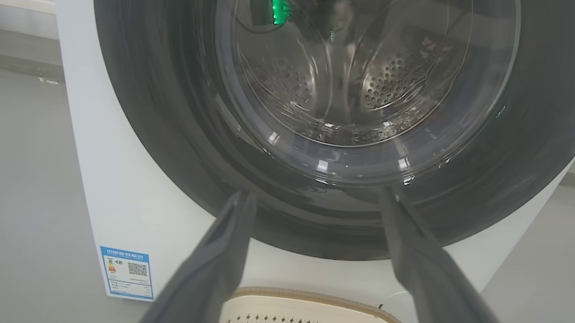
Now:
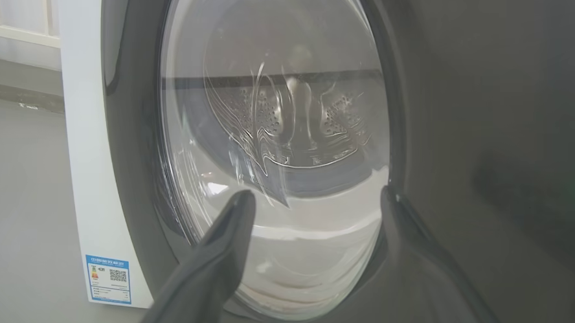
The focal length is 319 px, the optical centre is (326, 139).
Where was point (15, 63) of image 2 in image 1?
[34, 36]
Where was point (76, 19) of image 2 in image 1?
out of view
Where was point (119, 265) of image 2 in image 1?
[138, 258]
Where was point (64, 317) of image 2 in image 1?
[80, 312]
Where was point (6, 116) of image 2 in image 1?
[25, 91]
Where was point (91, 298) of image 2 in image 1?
[109, 292]
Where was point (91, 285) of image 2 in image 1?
[109, 279]
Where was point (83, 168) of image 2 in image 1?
[92, 149]
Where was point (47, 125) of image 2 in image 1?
[67, 101]
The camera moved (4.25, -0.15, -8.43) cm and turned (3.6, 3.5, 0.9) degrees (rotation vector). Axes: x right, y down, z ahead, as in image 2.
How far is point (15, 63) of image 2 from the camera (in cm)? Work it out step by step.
In image 1: (34, 36)
Lens distortion: too large to triangulate
Depth by eye: about 114.9 cm
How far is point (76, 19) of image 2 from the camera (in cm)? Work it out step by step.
In image 1: out of view, so can't triangulate
Depth by eye: about 33.4 cm
